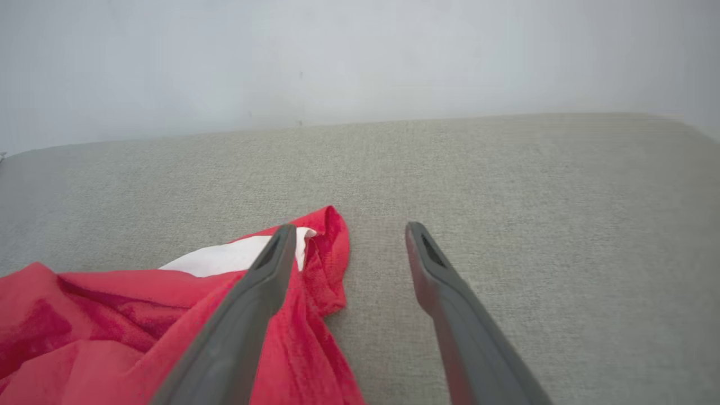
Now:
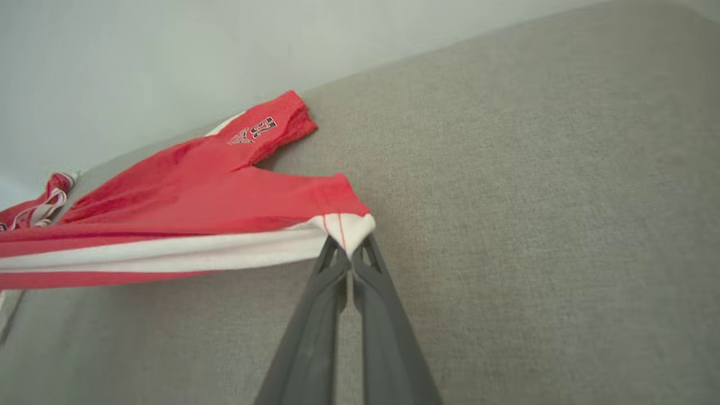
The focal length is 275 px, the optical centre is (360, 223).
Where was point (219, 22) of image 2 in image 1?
[226, 22]
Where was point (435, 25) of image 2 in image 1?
[460, 86]
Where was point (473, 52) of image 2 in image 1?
[523, 136]
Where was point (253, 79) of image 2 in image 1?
[250, 92]
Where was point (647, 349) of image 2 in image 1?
out of view
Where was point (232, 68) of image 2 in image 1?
[229, 75]
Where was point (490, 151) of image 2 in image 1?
[565, 271]
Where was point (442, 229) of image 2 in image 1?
hidden
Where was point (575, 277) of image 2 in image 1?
out of view
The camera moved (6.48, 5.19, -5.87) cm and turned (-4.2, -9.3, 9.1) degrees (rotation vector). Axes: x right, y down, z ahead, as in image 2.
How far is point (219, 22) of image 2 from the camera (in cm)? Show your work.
Same point in image 1: (226, 22)
Lens distortion: small
Without the rotation = (226, 22) rotated by (4.2, 9.3, -9.1) degrees = (242, 26)
Shift in x = 242 - 219 = 23 px
Pixels from centre = 242 - 360 = -118 px
Depth = (focal length * move right - pixels from centre * move ahead) / shift = (275 * 6.48 - (-118) * (-5.87)) / 23 = (1782 - 692.66) / 23 = 1089.34 / 23 = 47.4 cm
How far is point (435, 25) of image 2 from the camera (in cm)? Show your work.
Same point in image 1: (460, 86)
Lens distortion: small
Without the rotation = (460, 86) rotated by (4.2, 9.3, -9.1) degrees = (492, 29)
Shift in x = 492 - 435 = 57 px
Pixels from centre = 492 - 360 = 132 px
Depth = (focal length * move right - pixels from centre * move ahead) / shift = (275 * 6.48 - 132 * (-5.87)) / 57 = (1782 - (-774.84)) / 57 = 2556.84 / 57 = 44.9 cm
